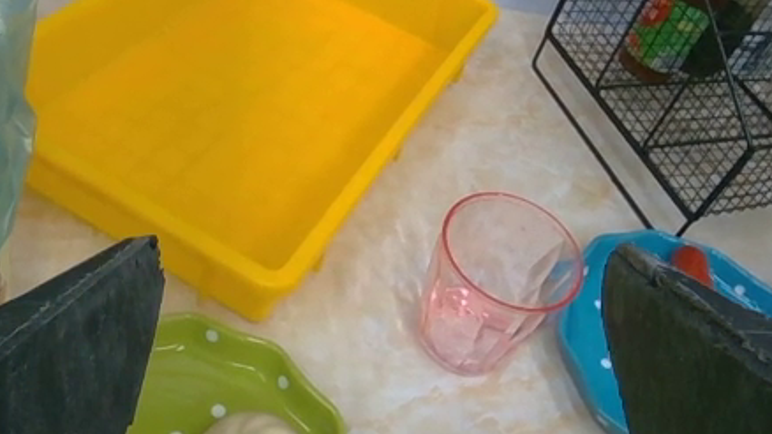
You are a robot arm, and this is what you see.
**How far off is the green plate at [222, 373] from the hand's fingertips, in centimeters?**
Close to 29.8 cm.

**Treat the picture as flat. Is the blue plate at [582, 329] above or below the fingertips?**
In the picture, the blue plate at [582, 329] is below the fingertips.

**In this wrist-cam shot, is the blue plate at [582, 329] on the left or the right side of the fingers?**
Easy: right.

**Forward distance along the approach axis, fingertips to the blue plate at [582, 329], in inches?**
Around 6.3 in forward.

